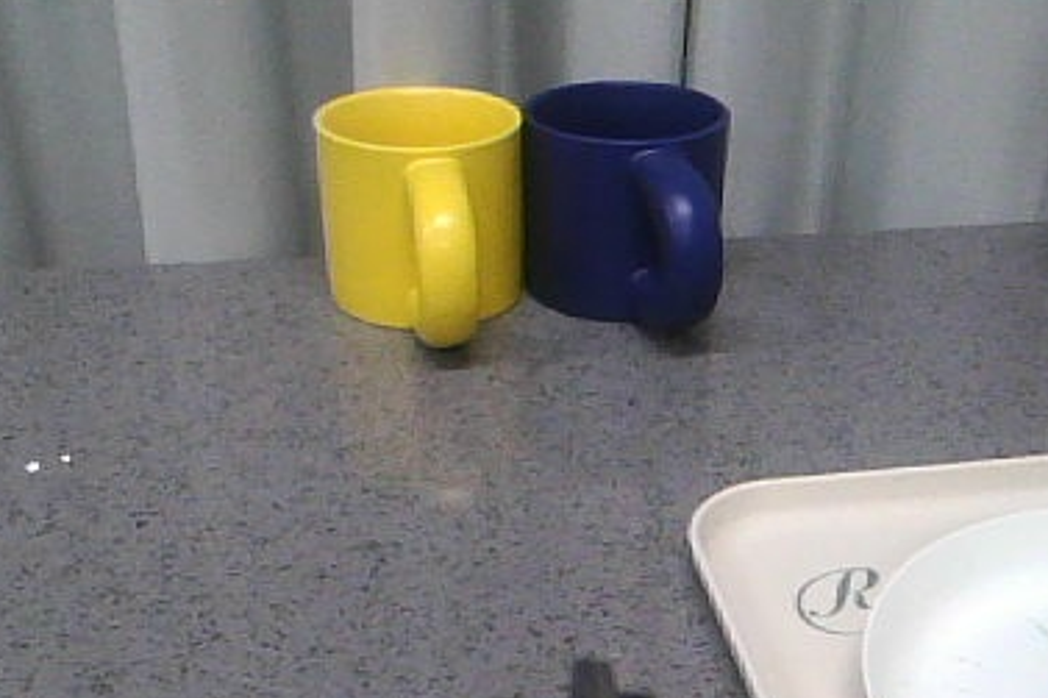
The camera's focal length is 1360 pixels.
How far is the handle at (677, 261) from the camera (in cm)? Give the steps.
True size ≈ 7.1 cm
Endpoints: (675, 151), (679, 329)
Size in the image = √((679 − 675)² + (329 − 151)²) = 178 px
Distance = focal length × true size ÷ size in the image = 1360 × 7.1 ÷ 178 = 54.2 cm
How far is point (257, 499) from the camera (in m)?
0.470
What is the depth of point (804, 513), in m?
0.457
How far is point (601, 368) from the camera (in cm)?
55.4
